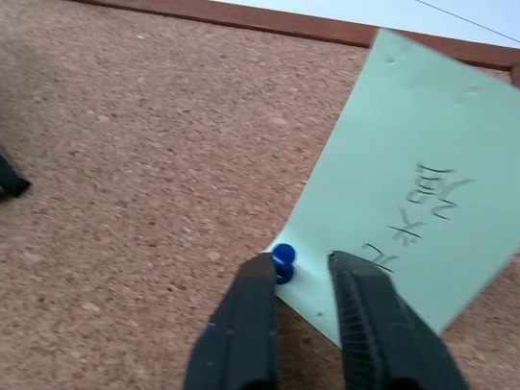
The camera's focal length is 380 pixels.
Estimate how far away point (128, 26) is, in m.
0.178
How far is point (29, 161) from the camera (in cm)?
12.8
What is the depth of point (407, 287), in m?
0.096
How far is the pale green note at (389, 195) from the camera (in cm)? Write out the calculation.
Real size ≈ 5.0 cm
Edges: (318, 160), (511, 257)
Size in the image = √((511 - 318)² + (257 - 160)²) = 216 px
Distance = focal length · real size / size in the image = 380 · 5.0 / 216 = 8.8 cm
